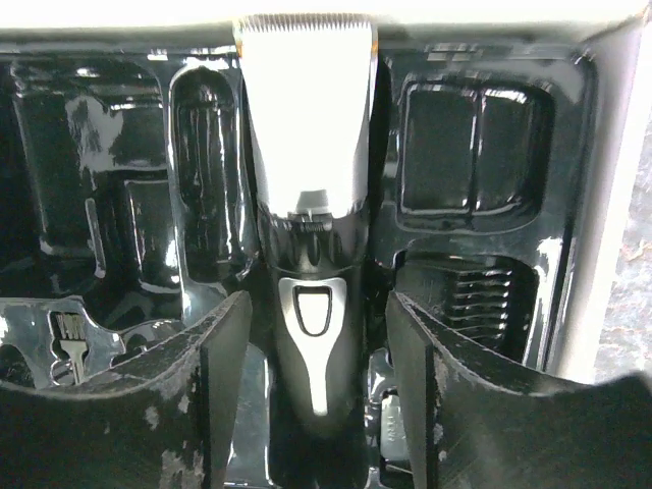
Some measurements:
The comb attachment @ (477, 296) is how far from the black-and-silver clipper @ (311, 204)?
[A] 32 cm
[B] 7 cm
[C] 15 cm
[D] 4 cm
[B] 7 cm
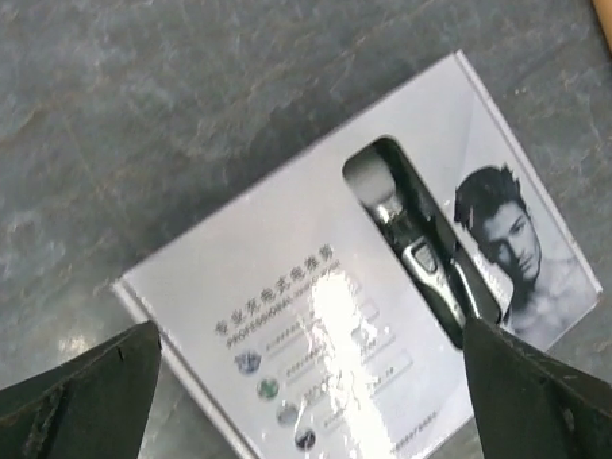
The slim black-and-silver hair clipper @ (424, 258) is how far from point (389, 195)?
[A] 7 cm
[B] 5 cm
[B] 5 cm
